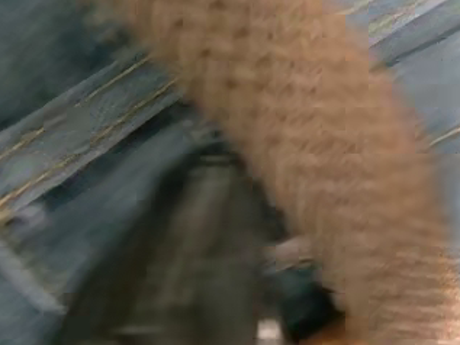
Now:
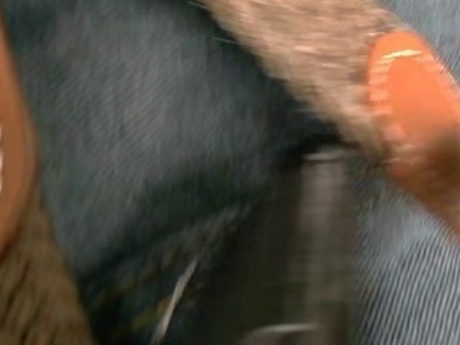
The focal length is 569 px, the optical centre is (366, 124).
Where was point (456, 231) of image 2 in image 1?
out of view
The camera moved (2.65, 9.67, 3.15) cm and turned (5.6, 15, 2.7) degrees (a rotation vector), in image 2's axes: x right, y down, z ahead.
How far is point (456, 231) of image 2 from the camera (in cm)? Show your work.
In image 1: out of view, so can't triangulate
Depth by eye ~ 9.3 cm
